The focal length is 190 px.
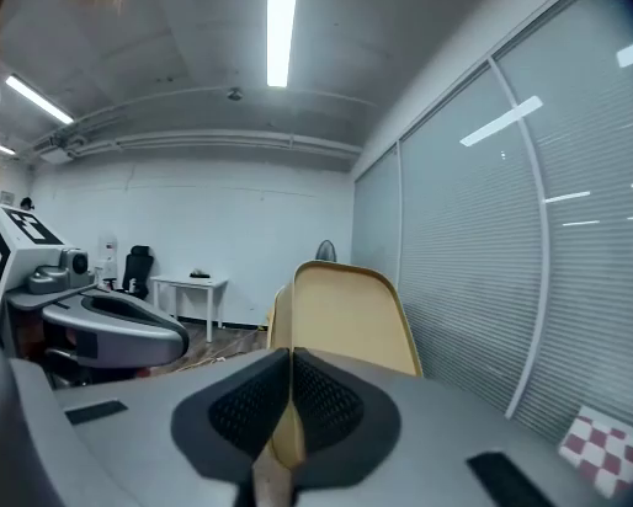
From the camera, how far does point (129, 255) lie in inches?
79.91

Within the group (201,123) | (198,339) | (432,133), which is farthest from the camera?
(201,123)

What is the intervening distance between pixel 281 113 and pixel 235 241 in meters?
2.009

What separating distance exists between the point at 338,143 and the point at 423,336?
2.411m

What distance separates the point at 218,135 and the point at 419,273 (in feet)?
8.964

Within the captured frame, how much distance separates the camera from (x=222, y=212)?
2.461m

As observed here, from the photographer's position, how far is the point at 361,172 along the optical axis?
2428mm

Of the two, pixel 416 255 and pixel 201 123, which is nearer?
pixel 416 255

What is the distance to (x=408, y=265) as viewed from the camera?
4.673ft

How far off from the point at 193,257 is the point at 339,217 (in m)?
2.237

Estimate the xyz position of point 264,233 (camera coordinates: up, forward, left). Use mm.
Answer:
(298, 2596, 753)

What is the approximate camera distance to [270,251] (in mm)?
2613

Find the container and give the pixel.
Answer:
(350, 318)

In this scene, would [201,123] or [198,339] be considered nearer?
[198,339]

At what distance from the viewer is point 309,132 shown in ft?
8.161

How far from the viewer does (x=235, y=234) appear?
2.508 meters

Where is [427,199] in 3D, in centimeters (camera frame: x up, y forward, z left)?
(38.7, 123.9, -81.3)

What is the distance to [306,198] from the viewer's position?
2725mm
